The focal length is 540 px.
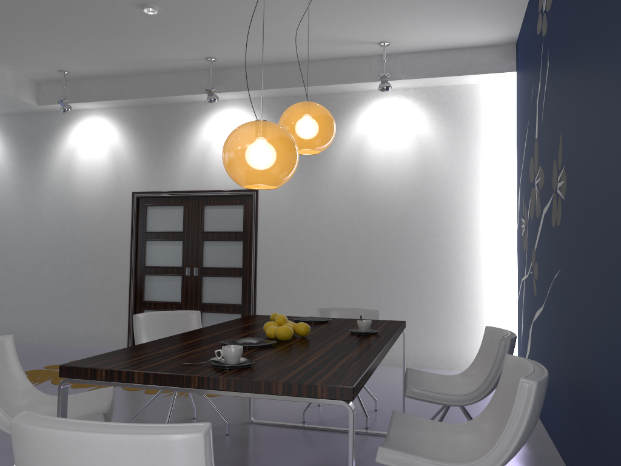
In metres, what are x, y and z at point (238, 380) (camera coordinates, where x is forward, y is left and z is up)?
(1.84, 0.25, -0.51)

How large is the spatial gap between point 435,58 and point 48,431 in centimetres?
556

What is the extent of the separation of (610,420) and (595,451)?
0.35m

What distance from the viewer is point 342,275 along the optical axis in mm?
6310

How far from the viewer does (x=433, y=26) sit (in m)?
5.27

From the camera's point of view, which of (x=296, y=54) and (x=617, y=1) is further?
(x=296, y=54)

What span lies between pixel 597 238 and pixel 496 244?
3.47 metres

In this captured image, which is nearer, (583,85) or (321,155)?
(583,85)

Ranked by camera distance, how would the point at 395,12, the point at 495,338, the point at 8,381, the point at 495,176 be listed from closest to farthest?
the point at 8,381 → the point at 495,338 → the point at 395,12 → the point at 495,176

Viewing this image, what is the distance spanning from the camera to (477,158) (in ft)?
19.7

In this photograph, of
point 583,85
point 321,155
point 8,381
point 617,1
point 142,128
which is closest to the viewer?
point 617,1

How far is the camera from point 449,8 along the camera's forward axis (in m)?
4.89

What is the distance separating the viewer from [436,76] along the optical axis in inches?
231

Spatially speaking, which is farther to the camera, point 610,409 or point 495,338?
point 495,338

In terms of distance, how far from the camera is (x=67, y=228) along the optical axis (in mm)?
7305

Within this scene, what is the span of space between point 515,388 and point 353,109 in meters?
4.73

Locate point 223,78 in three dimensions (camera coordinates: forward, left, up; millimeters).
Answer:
(6504, 1052, 1867)

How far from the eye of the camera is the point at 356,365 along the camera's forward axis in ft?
6.88

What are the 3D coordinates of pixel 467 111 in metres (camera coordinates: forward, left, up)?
(6.05, -1.76, 1.37)

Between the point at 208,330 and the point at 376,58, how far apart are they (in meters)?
4.12

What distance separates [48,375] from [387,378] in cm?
340

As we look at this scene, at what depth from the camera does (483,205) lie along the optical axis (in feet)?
19.5

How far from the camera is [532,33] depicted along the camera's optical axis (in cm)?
450
